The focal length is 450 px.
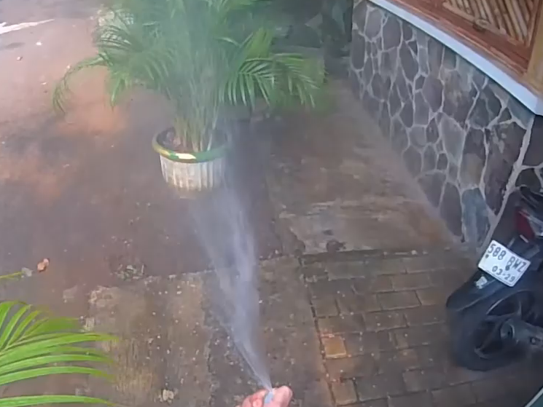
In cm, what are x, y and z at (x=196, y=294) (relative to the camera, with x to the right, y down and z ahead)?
(-35.9, 43.8, 209.8)

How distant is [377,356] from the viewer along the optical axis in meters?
1.725

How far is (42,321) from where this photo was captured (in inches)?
17.94

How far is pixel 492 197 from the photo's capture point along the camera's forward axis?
2181 mm

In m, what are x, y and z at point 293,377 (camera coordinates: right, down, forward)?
(0.106, 0.672, 1.674)

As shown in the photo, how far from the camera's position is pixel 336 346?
1.773 meters

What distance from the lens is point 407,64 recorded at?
10.004 ft

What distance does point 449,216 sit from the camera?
8.425 feet

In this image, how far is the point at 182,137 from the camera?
104.45 inches

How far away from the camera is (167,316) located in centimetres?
202.6

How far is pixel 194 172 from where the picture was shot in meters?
2.613
